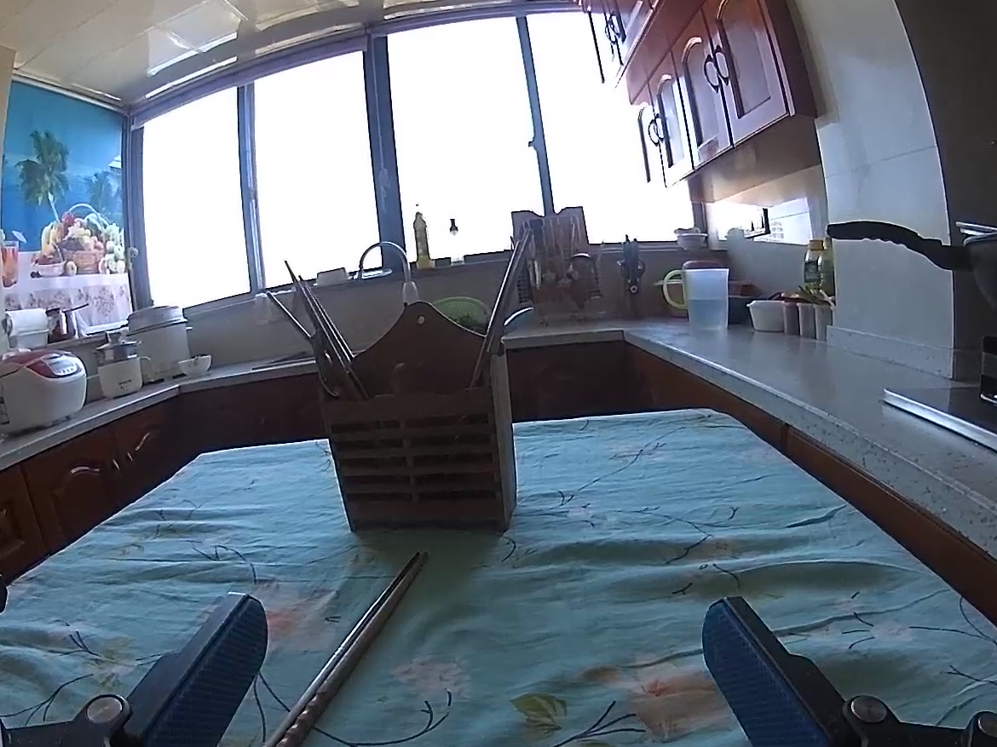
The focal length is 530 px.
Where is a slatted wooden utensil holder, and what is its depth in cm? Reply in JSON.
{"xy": [425, 451], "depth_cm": 39.9}
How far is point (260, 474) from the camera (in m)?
0.61
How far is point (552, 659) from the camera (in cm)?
25.0
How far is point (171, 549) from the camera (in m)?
0.42
